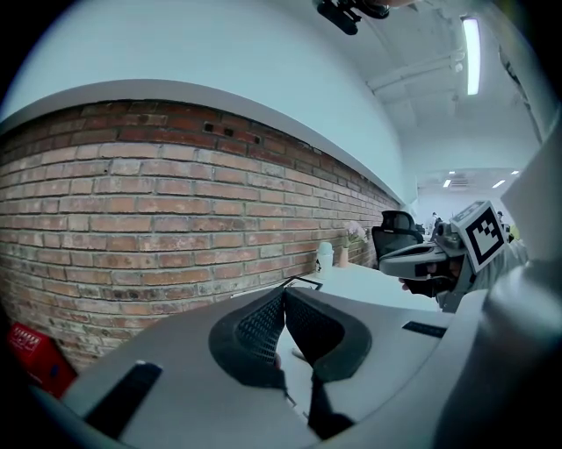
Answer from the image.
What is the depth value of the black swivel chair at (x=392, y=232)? 864 mm
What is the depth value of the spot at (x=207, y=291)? 409 mm
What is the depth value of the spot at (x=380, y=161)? 936 mm
